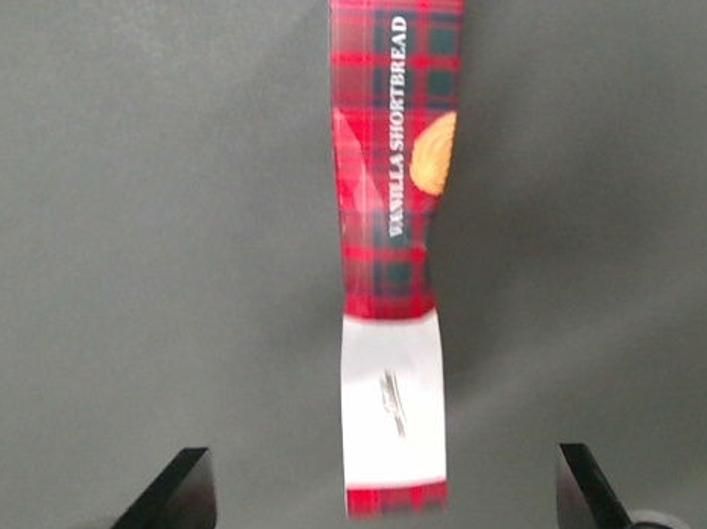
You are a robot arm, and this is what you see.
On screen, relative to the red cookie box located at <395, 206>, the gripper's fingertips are lower.
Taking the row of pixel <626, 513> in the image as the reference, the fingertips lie above it.
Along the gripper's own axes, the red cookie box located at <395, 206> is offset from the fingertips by 0.1 inches to the right, 2.5 inches up and 1.8 inches forward.
